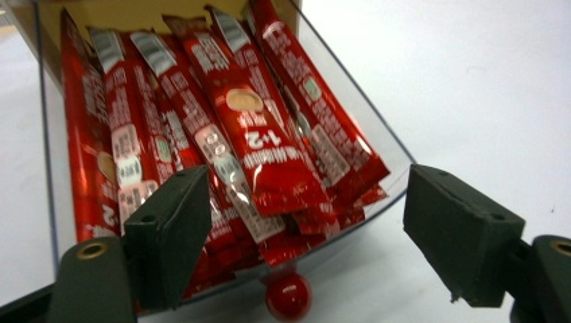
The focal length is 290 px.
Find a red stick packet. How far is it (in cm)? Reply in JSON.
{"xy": [92, 166], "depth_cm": 10.7}
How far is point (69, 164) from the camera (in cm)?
10.6
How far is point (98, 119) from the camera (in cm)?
12.6
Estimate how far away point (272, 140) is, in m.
0.11
